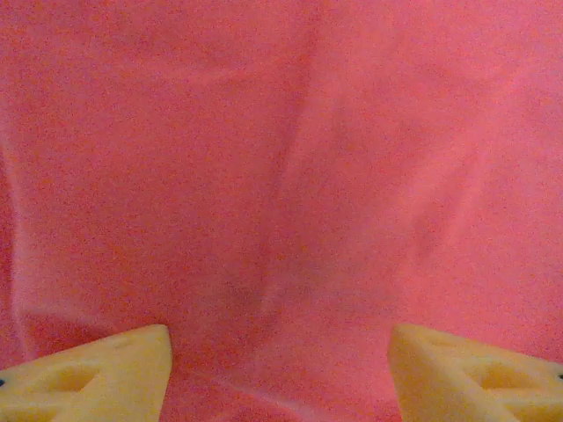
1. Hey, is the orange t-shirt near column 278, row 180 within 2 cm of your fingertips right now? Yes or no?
No.
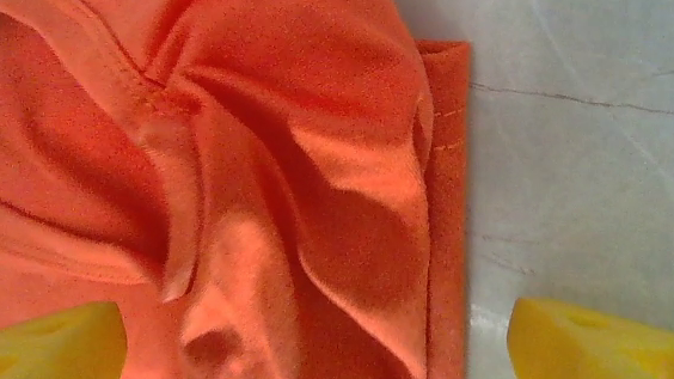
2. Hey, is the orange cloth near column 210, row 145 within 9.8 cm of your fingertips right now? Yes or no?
Yes.
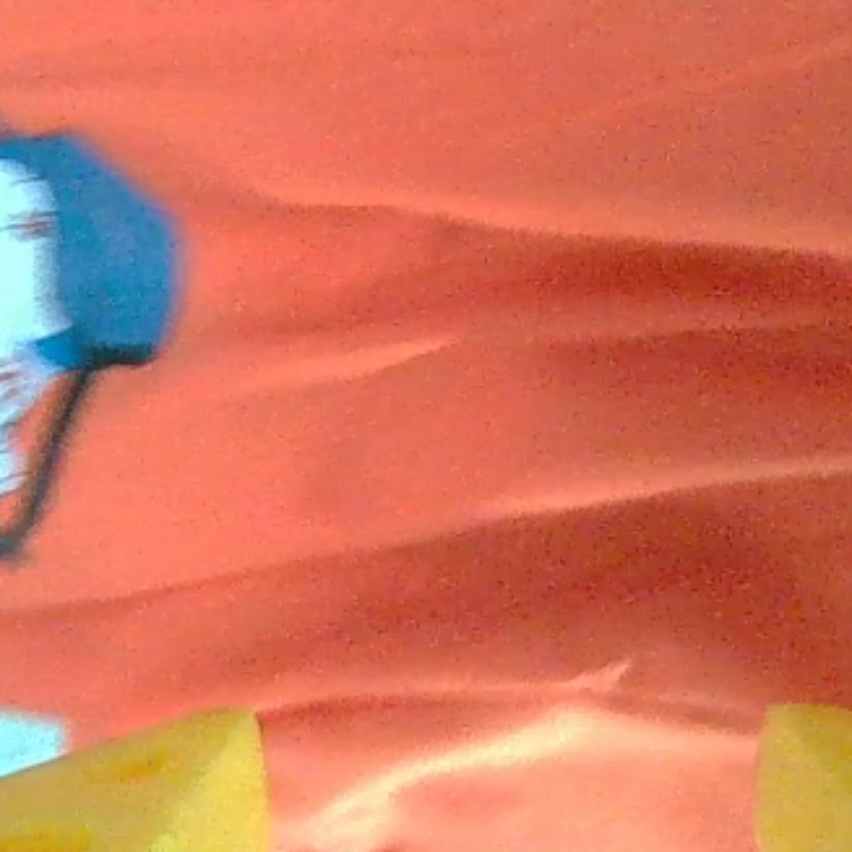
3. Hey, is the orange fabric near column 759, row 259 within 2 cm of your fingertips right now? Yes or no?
No.
